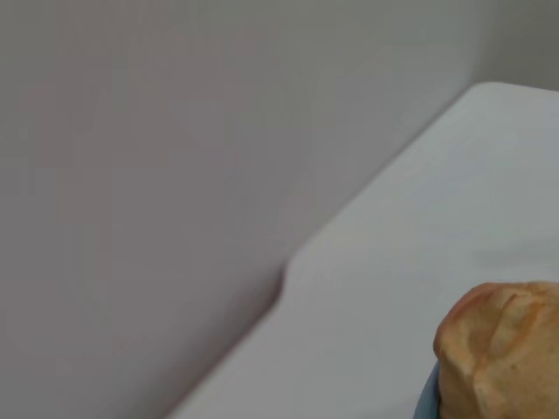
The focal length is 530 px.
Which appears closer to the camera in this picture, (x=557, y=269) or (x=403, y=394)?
(x=403, y=394)

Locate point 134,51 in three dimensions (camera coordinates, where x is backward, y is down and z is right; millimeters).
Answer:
(-282, -84, -73)

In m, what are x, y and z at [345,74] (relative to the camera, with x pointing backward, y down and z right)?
(-0.437, -0.113, 0.059)

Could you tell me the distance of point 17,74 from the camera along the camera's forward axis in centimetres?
24.0

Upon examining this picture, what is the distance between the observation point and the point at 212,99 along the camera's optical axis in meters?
0.334

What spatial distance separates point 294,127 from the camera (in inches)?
15.96

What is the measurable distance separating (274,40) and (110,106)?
13.2 centimetres

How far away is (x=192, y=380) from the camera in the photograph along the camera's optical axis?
39.5 centimetres

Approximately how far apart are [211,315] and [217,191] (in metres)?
0.097

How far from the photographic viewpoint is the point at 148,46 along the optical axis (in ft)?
0.944

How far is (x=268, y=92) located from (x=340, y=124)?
4.01 inches

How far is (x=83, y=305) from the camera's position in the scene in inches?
11.98

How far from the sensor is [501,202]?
465mm

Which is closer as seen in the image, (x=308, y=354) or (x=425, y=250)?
(x=308, y=354)

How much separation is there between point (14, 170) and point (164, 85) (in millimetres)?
94

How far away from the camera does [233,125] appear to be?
0.355 m

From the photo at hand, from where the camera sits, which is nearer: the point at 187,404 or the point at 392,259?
the point at 187,404
